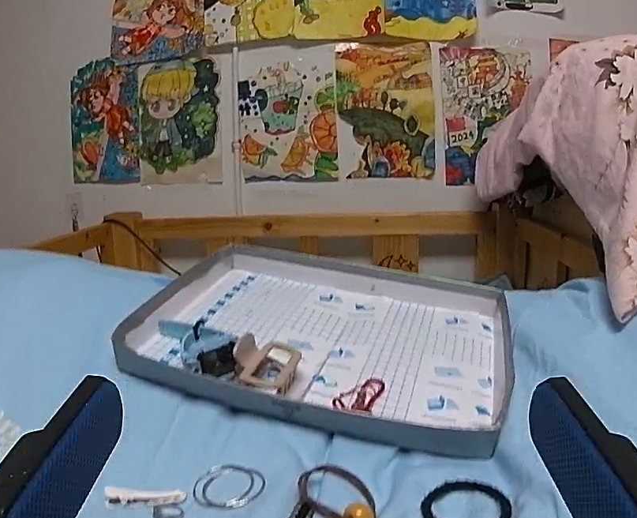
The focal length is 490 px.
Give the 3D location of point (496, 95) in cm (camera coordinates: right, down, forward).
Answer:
(47.4, -42.9, 117.7)

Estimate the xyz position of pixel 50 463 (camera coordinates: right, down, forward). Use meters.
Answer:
(-0.047, 0.036, 0.071)

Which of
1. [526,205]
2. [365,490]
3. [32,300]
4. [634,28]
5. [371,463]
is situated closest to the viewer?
[365,490]

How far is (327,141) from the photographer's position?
1256mm

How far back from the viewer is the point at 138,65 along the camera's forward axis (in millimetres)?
1264

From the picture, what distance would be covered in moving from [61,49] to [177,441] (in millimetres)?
1409

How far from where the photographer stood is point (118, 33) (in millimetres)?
1250

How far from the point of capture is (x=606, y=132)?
52.4cm

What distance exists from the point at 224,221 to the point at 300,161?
26.0 cm

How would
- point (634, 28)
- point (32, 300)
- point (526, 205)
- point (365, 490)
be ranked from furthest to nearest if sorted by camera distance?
point (634, 28) > point (526, 205) > point (32, 300) > point (365, 490)

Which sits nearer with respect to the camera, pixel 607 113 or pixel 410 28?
pixel 607 113

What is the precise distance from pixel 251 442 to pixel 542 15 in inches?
50.73

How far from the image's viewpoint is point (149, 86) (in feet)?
4.180

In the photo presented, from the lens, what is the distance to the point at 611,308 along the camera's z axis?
0.451m

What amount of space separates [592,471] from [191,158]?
1337 mm

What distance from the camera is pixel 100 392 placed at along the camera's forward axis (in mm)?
94

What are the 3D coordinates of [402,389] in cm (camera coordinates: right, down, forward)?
(7.3, 11.5, 41.2)

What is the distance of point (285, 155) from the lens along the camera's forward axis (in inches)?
50.25

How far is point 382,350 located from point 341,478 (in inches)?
6.73

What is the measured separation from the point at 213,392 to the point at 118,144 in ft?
3.784

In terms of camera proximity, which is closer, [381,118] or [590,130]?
[590,130]

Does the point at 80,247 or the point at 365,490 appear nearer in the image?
the point at 365,490

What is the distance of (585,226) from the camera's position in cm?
78.6
